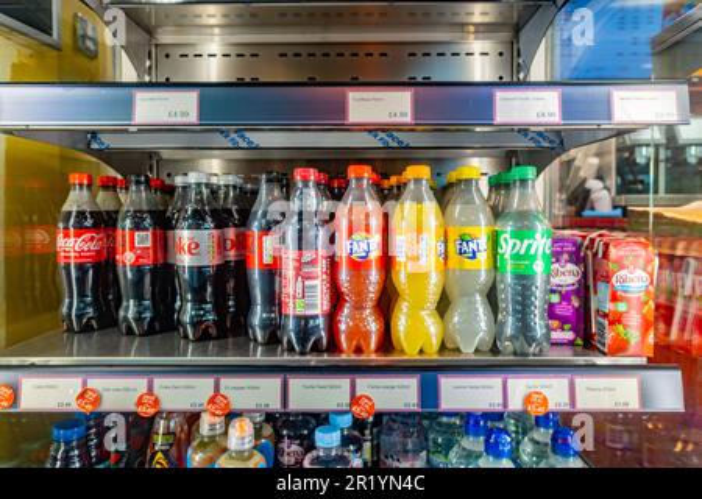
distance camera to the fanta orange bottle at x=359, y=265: 663mm.
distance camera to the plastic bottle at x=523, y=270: 653mm.
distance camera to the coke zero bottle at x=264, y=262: 710mm.
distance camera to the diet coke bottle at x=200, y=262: 715mm.
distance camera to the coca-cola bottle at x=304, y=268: 658mm.
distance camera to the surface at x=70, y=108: 589mm.
